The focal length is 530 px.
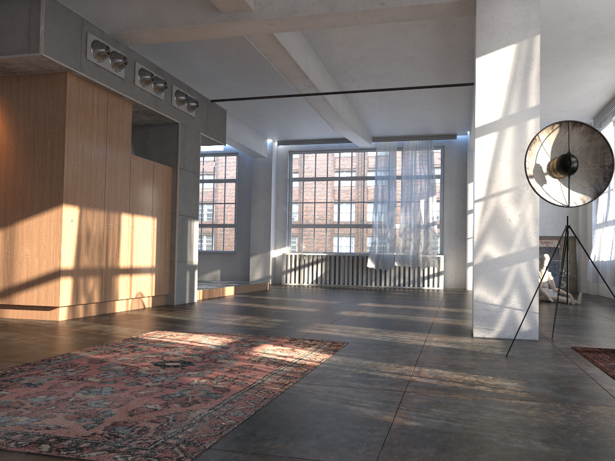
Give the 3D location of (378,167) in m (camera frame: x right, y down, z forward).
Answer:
(1.27, -1.99, 14.10)

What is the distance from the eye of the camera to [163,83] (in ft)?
23.7

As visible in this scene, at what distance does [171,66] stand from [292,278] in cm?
692

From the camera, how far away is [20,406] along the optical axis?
97.8 inches

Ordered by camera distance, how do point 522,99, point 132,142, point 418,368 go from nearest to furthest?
1. point 418,368
2. point 522,99
3. point 132,142

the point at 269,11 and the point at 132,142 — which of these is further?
the point at 132,142

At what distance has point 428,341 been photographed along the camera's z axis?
4.72 meters

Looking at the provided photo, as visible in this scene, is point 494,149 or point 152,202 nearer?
point 494,149

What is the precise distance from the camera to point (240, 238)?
15.2 m

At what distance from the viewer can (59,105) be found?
5794 millimetres

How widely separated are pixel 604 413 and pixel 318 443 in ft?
4.76

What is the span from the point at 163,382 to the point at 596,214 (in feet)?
38.2

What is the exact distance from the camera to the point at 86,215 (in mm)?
6107

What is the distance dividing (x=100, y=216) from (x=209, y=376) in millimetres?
3936

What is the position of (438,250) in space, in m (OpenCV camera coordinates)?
(2.82, 0.22, 13.90)

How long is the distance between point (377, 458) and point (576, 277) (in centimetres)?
1246

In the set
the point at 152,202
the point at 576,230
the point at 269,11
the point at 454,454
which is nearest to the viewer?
the point at 454,454

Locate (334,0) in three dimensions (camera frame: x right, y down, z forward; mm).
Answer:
(48, -2583, 5691)

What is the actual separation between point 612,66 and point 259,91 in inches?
246

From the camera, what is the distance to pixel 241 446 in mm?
2030

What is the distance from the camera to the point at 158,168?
7554 millimetres

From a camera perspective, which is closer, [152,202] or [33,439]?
[33,439]

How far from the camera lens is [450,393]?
114 inches
